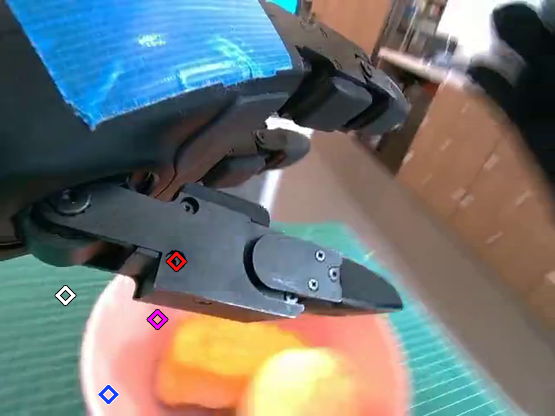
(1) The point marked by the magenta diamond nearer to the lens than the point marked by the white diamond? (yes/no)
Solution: Yes
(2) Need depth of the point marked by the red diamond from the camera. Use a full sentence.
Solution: The point marked by the red diamond lies at roughly 72 mm from the camera.
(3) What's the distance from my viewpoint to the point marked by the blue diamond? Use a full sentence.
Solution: Seen from the camera, the point marked by the blue diamond lies at a depth of 172 mm.
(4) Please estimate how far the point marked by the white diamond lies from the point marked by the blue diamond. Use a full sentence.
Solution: The real-world distance between the point marked by the white diamond and the point marked by the blue diamond is approximately 174 mm.
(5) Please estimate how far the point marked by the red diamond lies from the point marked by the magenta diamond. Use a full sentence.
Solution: The distance of the point marked by the red diamond from the point marked by the magenta diamond is about 186 mm.
